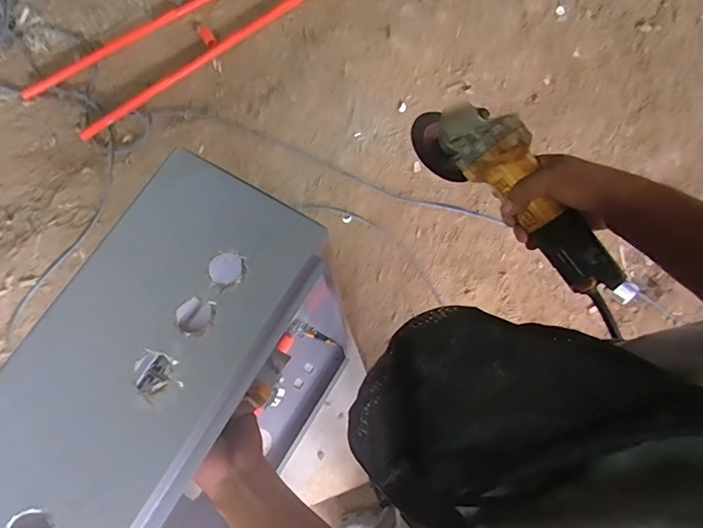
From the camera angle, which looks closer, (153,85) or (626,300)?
(626,300)

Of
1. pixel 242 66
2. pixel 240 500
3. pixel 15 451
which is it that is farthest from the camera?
pixel 242 66

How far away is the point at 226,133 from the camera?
5.302 feet

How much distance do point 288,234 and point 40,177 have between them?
1518mm

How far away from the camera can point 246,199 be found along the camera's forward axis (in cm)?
51.2

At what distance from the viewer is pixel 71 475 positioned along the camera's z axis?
444 mm

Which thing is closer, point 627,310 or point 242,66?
point 627,310

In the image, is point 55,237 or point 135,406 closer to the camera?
point 135,406

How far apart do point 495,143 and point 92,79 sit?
172.4 centimetres

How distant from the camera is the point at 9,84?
69.11 inches

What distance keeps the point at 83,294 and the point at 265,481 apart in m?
0.265

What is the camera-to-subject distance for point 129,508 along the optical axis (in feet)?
1.441

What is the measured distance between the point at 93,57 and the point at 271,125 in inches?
28.50

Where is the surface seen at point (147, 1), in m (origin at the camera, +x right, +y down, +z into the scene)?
(-0.784, -1.007, 1.845)

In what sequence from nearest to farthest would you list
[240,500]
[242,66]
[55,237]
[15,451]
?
[15,451]
[240,500]
[55,237]
[242,66]

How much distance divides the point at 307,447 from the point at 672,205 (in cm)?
119.2

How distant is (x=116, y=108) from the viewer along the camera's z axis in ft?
5.635

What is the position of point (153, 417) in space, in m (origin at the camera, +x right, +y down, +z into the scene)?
(-0.190, 0.147, 0.460)

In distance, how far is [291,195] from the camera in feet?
5.290

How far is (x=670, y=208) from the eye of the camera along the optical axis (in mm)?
480

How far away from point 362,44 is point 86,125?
3.331 feet

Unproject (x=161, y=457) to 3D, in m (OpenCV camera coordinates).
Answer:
(-0.180, 0.182, 0.454)

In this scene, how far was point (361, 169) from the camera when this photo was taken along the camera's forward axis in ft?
5.620
